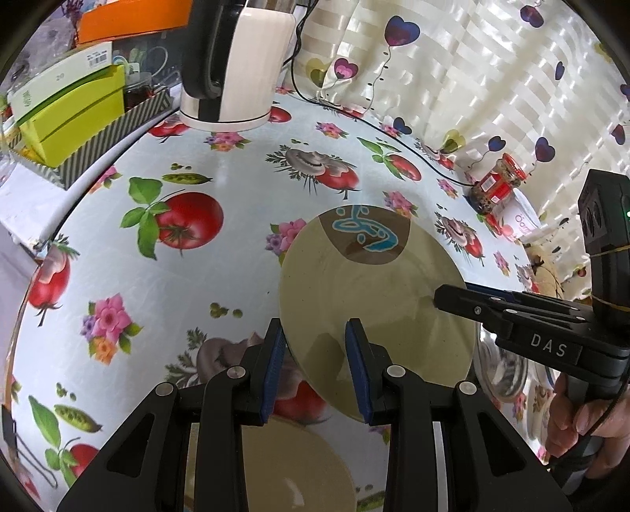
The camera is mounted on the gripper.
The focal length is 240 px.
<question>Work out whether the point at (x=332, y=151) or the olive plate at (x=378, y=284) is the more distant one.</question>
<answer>The point at (x=332, y=151) is deeper.</answer>
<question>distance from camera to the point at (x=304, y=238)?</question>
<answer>It's 14.0 centimetres away.</answer>
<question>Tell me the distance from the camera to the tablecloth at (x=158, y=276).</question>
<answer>The depth is 16.4 centimetres.</answer>
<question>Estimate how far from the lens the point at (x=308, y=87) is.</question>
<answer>About 38.5 centimetres from the camera.</answer>
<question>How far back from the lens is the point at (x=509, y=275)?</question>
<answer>33.7 centimetres.</answer>
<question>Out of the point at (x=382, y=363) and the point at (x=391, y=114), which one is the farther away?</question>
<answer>The point at (x=391, y=114) is the more distant one.</answer>
